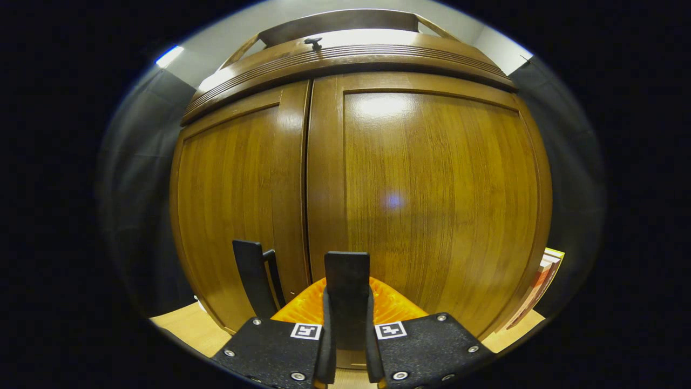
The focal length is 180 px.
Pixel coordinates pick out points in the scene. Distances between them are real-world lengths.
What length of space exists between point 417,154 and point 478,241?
0.355 feet

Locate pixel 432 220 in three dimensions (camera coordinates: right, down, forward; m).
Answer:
(0.072, 0.021, 0.133)

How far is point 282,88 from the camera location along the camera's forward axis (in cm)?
16.1

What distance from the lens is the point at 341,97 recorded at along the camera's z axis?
147 mm

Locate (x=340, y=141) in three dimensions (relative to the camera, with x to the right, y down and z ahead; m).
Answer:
(-0.006, -0.058, 0.147)

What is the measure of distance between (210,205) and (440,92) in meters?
0.32

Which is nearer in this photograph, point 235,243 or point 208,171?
point 235,243

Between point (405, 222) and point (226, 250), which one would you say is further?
point (226, 250)

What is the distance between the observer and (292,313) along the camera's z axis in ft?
0.27

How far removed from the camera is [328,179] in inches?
5.85

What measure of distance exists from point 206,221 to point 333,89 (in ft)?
0.81

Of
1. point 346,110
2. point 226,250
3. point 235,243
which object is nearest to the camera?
point 235,243

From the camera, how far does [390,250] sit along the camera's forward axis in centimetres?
14.0

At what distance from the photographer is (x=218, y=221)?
0.572 feet

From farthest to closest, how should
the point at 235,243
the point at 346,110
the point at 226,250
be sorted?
the point at 226,250, the point at 346,110, the point at 235,243

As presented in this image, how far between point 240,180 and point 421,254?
20.5 centimetres

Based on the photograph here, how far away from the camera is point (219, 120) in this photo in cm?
17.7

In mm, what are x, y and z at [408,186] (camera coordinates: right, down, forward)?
(52, -11, 137)

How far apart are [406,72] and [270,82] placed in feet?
0.56

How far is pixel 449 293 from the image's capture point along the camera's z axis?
0.13 meters

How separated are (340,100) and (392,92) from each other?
0.176 feet

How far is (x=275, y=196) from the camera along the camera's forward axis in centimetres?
15.7

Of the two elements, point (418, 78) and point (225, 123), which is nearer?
point (418, 78)
